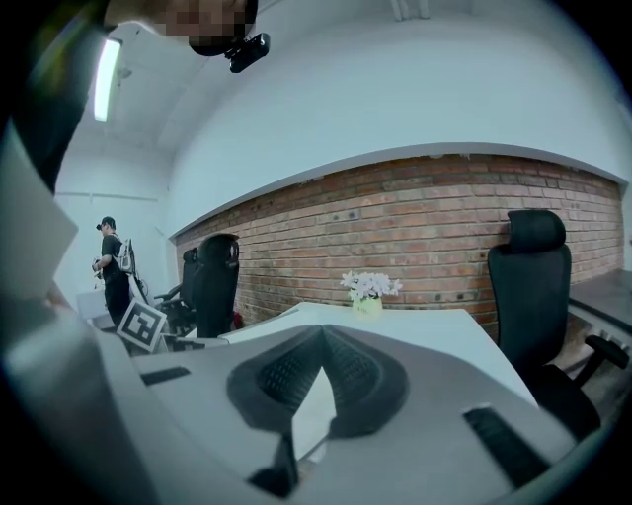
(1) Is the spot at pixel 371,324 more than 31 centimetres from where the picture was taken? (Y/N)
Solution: Y
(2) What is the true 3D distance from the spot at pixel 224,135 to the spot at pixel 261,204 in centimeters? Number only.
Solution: 82
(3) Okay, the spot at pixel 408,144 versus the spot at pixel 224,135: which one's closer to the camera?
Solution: spot at pixel 408,144
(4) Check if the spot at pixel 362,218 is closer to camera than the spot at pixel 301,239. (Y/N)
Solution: Y
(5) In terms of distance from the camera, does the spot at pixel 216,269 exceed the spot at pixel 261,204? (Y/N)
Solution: N
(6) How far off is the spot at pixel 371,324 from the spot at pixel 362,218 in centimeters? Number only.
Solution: 48
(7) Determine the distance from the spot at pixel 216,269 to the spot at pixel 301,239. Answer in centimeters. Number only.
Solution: 49
